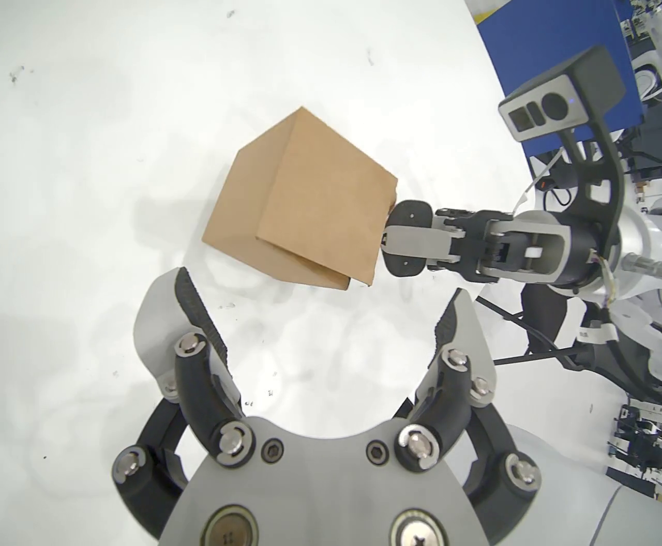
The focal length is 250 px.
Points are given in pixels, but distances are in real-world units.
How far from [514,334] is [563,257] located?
7.094 feet

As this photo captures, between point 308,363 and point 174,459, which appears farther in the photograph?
point 308,363

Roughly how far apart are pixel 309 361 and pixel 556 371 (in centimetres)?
328.6

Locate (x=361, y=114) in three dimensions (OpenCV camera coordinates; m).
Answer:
(0.045, -0.189, 0.276)

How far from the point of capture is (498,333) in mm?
1699

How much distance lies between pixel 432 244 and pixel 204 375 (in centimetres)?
15.6

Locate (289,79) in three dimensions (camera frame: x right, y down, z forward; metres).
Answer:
(-0.032, -0.195, 0.234)

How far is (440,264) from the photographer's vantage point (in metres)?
0.179

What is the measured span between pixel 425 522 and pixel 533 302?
143.4 cm

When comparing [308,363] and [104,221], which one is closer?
[104,221]

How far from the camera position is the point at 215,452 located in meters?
0.057

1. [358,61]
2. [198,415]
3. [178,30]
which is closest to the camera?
[198,415]

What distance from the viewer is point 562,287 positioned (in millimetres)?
188

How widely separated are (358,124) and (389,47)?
0.127 m

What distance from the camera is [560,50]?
807mm

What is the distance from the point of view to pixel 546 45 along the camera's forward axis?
0.829m

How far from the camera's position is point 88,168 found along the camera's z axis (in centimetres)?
16.3

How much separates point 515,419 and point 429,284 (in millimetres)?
2386

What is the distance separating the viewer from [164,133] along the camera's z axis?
185mm

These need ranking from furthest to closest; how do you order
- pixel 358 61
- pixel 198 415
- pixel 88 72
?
pixel 358 61 → pixel 88 72 → pixel 198 415

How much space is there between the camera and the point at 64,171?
0.156m

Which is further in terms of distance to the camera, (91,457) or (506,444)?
(91,457)

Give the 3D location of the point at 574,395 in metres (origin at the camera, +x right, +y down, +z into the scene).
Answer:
(3.066, 1.397, 2.753)
